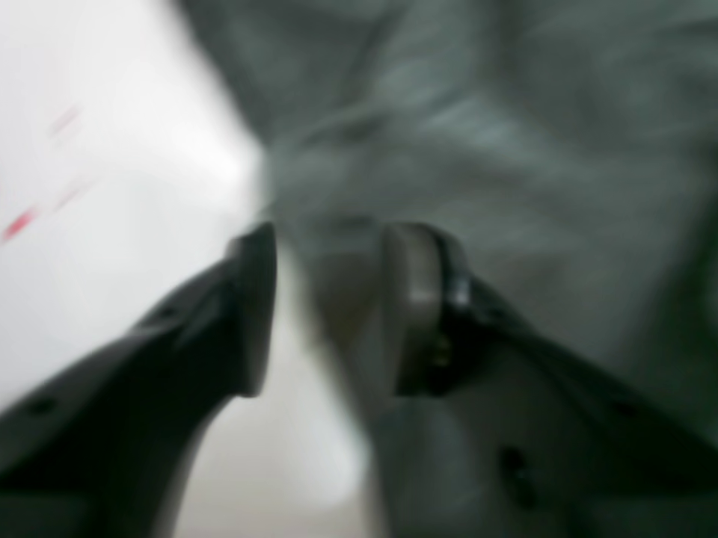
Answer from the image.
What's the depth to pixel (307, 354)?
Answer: 16.1 cm.
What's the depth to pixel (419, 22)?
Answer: 15.2 cm.
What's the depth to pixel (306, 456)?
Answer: 16.2 cm.
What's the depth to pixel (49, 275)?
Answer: 21.3 cm.
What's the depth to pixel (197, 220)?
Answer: 17.7 cm.
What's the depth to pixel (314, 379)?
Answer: 16.1 cm.
